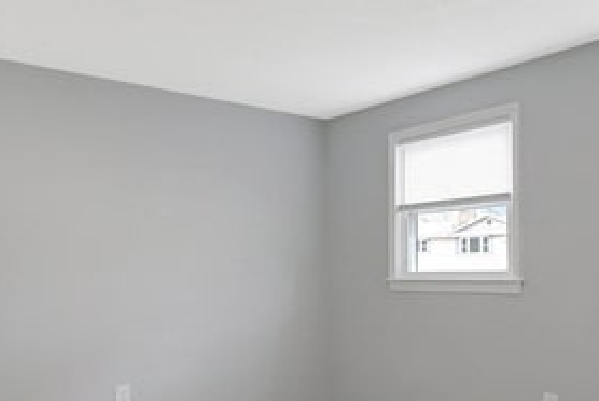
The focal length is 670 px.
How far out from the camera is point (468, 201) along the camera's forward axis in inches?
167

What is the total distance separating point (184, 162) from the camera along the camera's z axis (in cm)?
463

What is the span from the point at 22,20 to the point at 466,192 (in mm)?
2672

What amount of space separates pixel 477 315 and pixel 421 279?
0.55 meters

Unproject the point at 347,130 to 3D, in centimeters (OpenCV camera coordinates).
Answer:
(38, -52, 523)

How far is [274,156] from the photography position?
5105 millimetres

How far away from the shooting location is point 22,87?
13.1ft

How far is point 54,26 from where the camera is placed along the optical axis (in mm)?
3426

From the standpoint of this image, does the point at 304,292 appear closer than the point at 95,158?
No

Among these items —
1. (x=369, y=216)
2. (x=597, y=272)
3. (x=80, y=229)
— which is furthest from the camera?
(x=369, y=216)

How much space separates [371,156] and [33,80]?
7.56 ft

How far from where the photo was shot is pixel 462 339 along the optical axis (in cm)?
414

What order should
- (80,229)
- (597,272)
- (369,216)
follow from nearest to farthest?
(597,272) < (80,229) < (369,216)

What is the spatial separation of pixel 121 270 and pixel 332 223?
1.75 m

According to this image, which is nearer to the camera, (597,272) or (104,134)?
(597,272)

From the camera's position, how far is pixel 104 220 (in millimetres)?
4236

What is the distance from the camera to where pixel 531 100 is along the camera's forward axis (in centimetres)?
387

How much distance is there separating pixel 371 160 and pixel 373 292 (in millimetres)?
970

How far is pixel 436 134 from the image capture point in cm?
449

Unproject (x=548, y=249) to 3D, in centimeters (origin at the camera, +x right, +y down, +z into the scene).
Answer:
(140, 28, 368)

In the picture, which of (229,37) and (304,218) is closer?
(229,37)

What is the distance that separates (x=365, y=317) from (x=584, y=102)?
218 centimetres

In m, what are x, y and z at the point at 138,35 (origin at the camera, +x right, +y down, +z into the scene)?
(-0.80, -0.82, 3.55)
